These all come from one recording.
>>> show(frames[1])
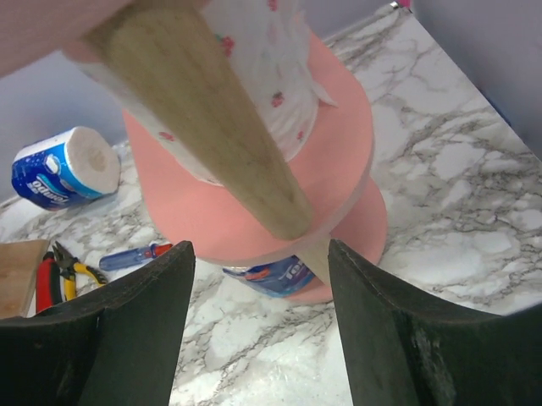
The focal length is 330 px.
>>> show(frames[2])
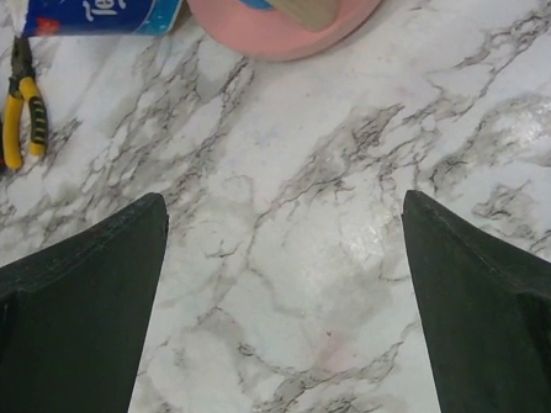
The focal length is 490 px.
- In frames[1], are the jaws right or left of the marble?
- Left.
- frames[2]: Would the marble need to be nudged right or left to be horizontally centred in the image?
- Left.
